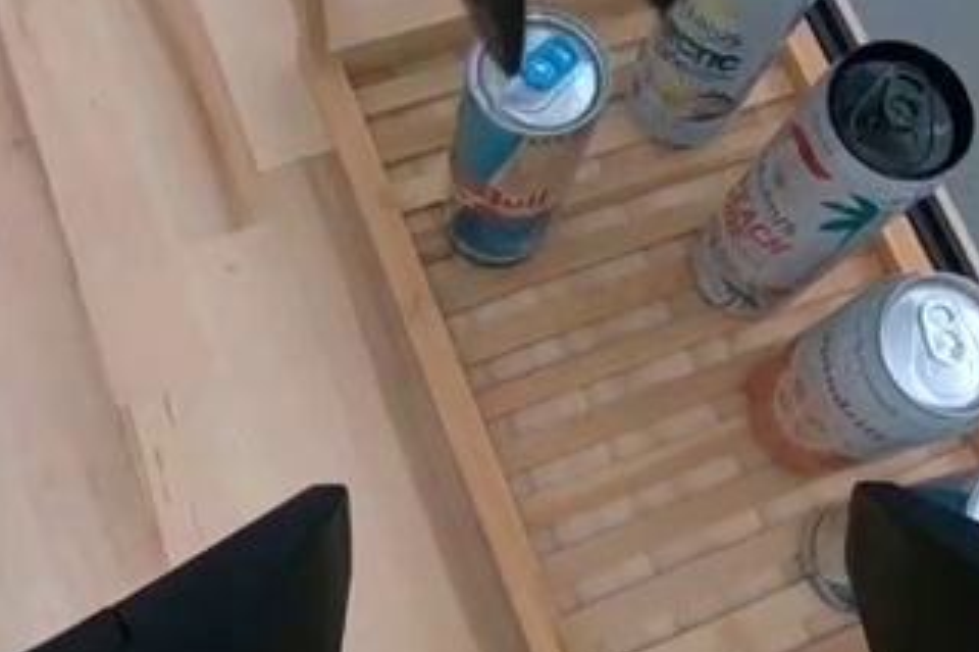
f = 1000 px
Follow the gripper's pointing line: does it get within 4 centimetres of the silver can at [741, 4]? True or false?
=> false
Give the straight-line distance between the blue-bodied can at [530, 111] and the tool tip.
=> 26.3 centimetres
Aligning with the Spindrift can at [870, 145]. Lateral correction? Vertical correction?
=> 11.2 centimetres to the right, 0.1 centimetres up
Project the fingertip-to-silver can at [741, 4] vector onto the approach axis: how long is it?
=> 31.8 centimetres
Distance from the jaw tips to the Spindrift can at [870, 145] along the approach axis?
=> 25.4 centimetres
